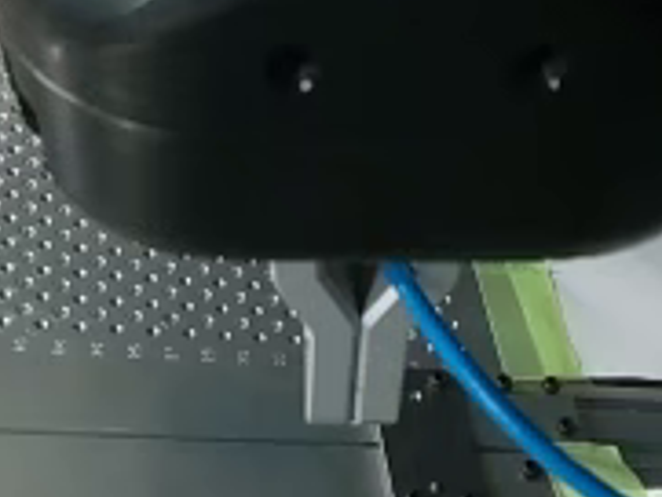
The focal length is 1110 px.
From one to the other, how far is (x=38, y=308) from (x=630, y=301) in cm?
37.2

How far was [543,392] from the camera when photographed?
0.64 meters

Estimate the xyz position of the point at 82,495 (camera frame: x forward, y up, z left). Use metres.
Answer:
(0.515, -0.117, 0.118)

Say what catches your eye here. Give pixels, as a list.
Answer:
- blue cable [583, 487]

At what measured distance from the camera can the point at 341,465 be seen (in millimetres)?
566

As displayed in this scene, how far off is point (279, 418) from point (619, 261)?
0.29 m

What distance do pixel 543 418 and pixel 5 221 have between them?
32.5cm

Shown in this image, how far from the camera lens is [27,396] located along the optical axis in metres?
0.55

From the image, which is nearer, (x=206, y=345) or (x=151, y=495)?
(x=151, y=495)

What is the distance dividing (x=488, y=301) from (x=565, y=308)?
0.167 feet

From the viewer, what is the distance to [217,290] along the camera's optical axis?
0.63m

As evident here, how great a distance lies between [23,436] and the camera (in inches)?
20.91

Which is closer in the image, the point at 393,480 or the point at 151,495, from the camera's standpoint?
the point at 151,495

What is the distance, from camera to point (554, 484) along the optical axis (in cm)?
59.0

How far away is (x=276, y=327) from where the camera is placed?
2.053ft

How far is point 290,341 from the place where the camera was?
0.62 m

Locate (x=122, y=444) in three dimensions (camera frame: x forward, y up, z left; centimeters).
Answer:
(54.2, -9.7, 10.4)
